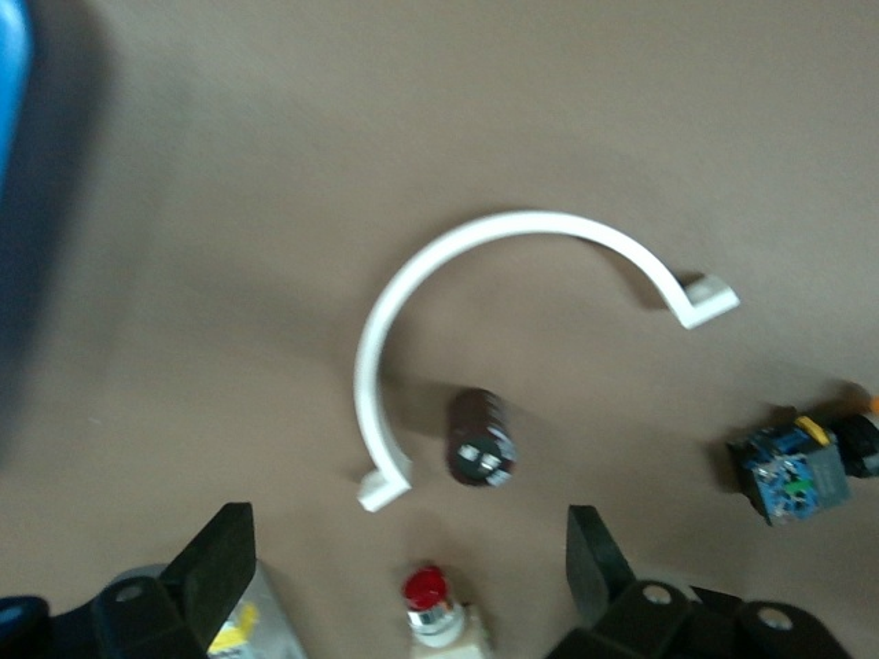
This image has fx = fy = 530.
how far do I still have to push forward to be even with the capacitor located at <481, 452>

It's 59 millimetres.

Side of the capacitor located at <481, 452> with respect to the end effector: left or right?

right

